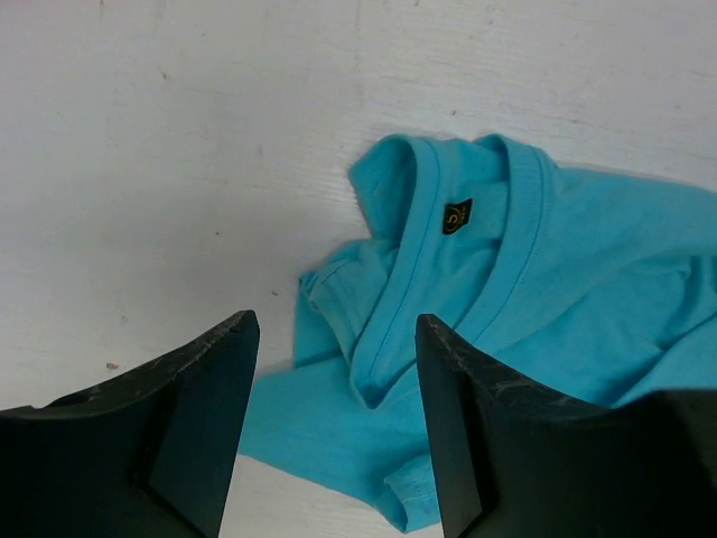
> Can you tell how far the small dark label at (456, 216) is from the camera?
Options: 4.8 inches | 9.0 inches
9.0 inches
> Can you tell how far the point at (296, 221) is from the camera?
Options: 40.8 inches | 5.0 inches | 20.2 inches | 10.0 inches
10.0 inches
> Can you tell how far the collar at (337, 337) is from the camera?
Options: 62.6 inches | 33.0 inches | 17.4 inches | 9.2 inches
9.2 inches
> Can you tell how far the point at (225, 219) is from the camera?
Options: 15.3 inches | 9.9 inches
9.9 inches
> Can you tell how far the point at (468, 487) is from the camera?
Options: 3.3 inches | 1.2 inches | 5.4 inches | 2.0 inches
3.3 inches
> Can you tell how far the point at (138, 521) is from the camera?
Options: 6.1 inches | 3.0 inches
3.0 inches
